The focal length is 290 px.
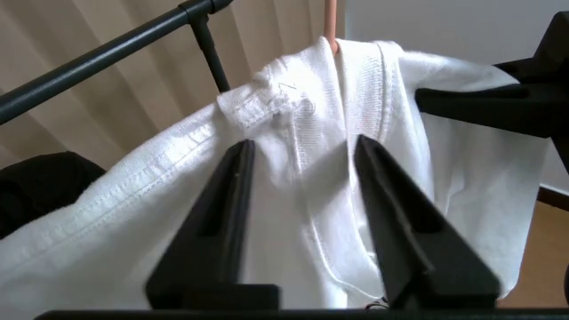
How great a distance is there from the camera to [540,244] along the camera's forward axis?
110.1 centimetres

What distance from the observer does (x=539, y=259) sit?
1066 millimetres

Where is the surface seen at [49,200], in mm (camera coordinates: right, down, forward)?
(-344, 57, 418)

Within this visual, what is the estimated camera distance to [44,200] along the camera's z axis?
1.347ft

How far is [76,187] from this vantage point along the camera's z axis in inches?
18.52

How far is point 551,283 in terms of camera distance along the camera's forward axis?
1.004 meters

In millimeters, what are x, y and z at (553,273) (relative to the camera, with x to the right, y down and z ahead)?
(977, 403, 1023)

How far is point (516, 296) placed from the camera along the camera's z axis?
100.1 centimetres

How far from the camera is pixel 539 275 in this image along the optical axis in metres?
1.030

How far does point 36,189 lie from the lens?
1.323ft

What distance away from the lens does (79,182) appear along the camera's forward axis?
480 mm
